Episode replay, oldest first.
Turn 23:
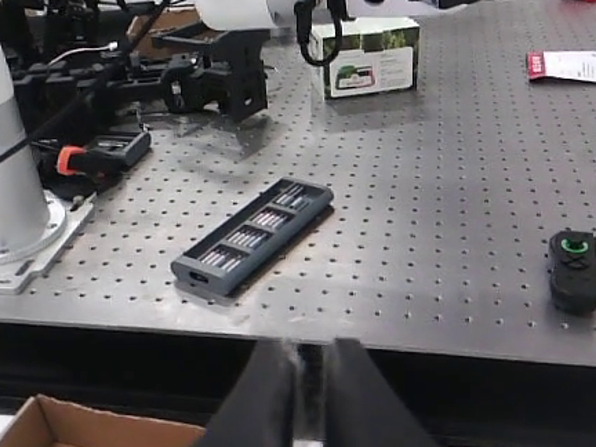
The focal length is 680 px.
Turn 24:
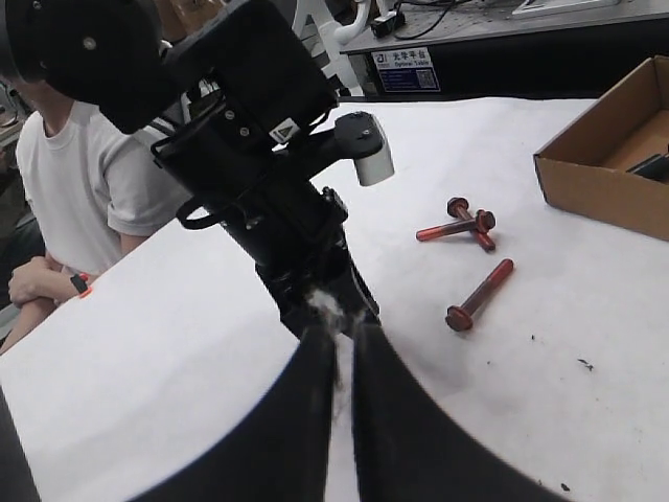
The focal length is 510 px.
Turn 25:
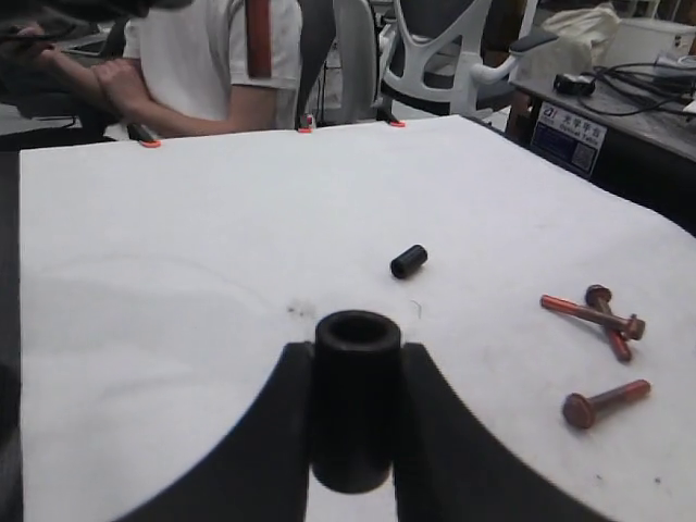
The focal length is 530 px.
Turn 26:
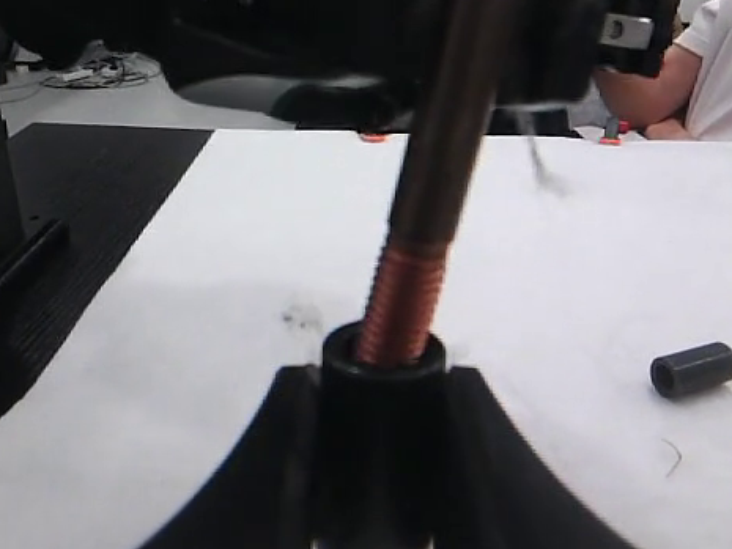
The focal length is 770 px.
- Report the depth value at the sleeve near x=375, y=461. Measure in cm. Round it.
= 10
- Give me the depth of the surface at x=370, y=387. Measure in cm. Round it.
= 10
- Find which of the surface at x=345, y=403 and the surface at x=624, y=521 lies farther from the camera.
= surface at x=624, y=521
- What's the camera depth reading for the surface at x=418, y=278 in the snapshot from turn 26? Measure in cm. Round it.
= 10
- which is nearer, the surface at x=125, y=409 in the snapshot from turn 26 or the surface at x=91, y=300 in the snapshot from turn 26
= surface at x=125, y=409 in the snapshot from turn 26
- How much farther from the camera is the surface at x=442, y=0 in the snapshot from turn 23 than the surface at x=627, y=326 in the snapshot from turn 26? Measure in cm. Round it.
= 14
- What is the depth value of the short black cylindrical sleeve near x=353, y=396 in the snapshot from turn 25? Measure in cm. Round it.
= 10
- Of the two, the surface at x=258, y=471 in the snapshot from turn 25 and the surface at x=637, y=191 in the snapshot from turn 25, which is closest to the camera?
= surface at x=258, y=471 in the snapshot from turn 25
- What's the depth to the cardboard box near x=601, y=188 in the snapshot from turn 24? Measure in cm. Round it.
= 36
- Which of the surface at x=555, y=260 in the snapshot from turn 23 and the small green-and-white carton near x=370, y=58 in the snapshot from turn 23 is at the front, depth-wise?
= surface at x=555, y=260 in the snapshot from turn 23
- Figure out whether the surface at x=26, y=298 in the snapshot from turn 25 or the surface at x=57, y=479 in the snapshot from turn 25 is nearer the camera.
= surface at x=57, y=479 in the snapshot from turn 25
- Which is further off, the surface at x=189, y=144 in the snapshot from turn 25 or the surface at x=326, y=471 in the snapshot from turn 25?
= surface at x=189, y=144 in the snapshot from turn 25
